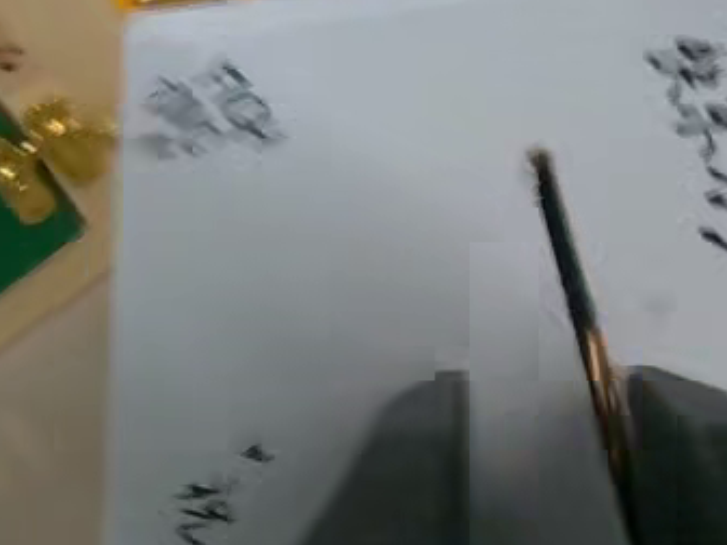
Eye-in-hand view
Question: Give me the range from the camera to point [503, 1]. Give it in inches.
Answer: 5.7 inches

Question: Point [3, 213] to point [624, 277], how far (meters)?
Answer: 0.187 meters

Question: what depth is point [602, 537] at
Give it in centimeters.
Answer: 9.2 centimeters

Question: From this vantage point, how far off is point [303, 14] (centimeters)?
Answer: 14.9 centimeters

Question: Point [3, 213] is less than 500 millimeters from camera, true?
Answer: yes

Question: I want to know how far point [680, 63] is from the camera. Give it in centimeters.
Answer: 13.4 centimeters

